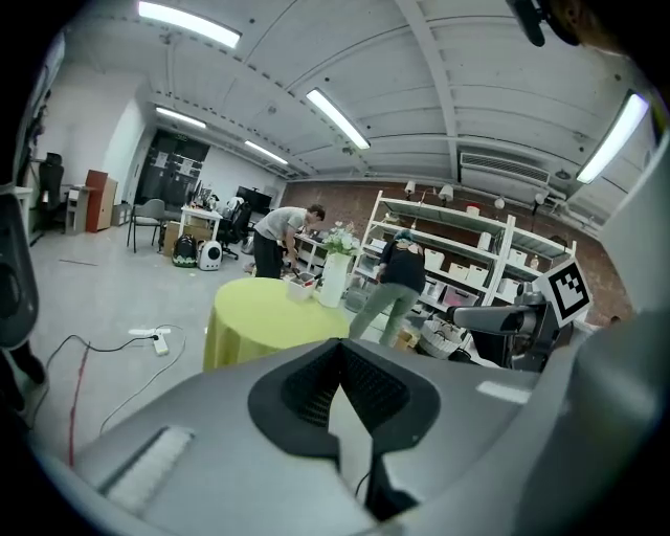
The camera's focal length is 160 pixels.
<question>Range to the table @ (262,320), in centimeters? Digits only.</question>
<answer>41.3</answer>
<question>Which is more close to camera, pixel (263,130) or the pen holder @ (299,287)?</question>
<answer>pen holder @ (299,287)</answer>
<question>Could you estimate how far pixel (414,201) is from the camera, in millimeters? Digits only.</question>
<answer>2654</answer>
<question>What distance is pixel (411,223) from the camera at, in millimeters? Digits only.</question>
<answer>2617</answer>
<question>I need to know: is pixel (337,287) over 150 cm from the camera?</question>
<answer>no</answer>
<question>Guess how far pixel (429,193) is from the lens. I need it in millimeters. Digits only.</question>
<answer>2414</answer>
